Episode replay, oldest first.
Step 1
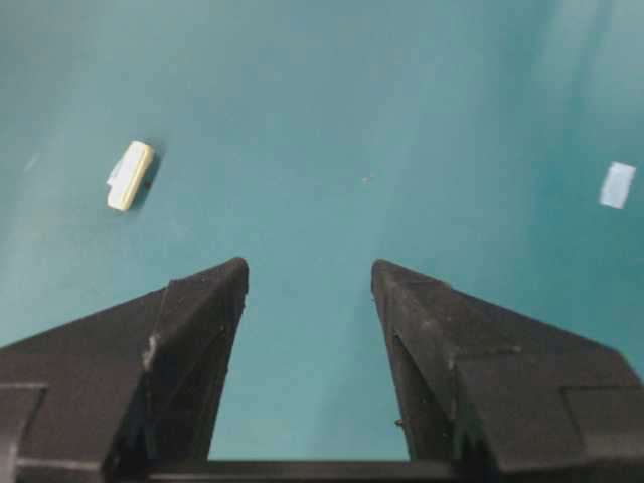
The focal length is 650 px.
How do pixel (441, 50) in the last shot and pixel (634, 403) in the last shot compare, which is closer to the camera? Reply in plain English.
The nearer to the camera, of pixel (441, 50) in the last shot and pixel (634, 403) in the last shot, is pixel (634, 403) in the last shot.
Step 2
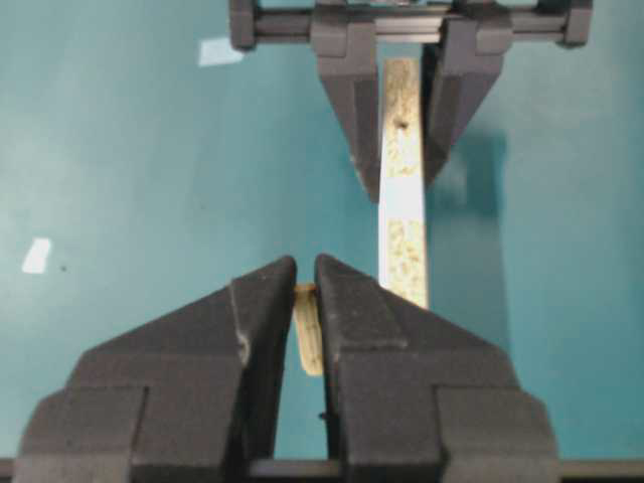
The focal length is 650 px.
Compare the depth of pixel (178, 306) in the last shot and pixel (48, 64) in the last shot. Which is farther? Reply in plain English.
Checking pixel (178, 306) in the last shot against pixel (48, 64) in the last shot, the farther from the camera turns out to be pixel (48, 64) in the last shot.
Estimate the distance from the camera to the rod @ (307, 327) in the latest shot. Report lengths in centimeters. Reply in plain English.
The scene depth at the rod @ (307, 327) in the latest shot is 15.1 cm.
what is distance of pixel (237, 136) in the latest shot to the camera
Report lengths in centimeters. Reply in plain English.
Pixel (237, 136) in the latest shot is at a depth of 34.4 cm.
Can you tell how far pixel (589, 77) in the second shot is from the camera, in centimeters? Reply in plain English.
Pixel (589, 77) in the second shot lies at roughly 34.9 cm from the camera.
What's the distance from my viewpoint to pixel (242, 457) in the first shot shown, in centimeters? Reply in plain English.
Pixel (242, 457) in the first shot shown has a depth from the camera of 23.2 cm.
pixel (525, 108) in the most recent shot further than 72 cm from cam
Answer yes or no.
No
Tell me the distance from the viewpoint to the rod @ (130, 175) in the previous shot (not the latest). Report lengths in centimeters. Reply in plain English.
The camera is separated from the rod @ (130, 175) in the previous shot (not the latest) by 21.9 cm.
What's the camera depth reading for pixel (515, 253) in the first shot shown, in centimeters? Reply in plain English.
Pixel (515, 253) in the first shot shown is at a depth of 24.8 cm.
